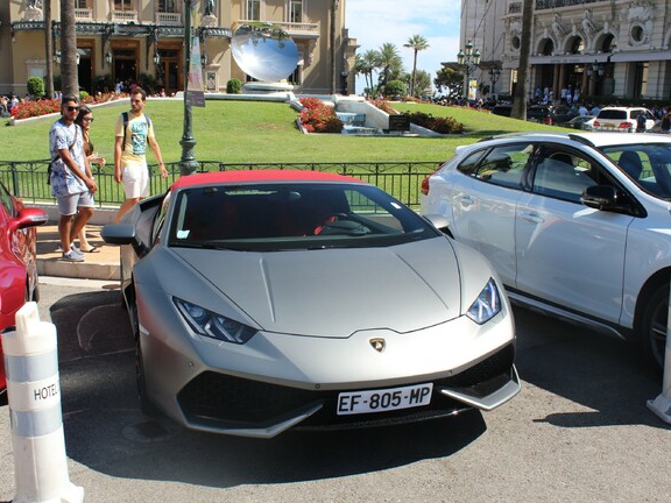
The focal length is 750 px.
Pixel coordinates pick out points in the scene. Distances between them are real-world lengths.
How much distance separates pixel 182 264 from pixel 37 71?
56.9 metres

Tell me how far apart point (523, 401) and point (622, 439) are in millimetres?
712

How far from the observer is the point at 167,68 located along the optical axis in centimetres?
5841

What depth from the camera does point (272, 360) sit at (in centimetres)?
354

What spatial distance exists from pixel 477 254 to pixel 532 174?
5.92 feet

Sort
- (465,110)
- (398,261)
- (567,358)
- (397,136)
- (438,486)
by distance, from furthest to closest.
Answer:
(465,110)
(397,136)
(567,358)
(398,261)
(438,486)

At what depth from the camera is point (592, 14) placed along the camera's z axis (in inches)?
2535

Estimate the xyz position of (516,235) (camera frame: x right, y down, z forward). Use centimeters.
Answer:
(148, -13, 614)

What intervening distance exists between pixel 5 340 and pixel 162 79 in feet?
189

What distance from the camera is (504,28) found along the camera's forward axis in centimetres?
7604

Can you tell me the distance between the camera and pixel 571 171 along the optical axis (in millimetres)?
5979

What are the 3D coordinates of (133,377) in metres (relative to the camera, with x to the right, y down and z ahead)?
(-1.39, 0.87, 5.16)

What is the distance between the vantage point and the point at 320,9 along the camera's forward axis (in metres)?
61.3

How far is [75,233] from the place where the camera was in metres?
8.69

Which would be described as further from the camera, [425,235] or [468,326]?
[425,235]

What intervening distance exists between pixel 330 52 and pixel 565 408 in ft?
193

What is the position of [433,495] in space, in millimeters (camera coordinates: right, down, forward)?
(461, 1142, 3522)

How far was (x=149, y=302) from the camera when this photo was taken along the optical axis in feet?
13.3

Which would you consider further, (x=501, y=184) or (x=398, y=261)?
(x=501, y=184)

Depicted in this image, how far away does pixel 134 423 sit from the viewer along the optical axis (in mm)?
4376

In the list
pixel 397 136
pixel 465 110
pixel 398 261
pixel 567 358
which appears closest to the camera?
pixel 398 261

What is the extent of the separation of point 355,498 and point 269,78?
124 feet

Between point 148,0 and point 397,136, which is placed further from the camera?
point 148,0
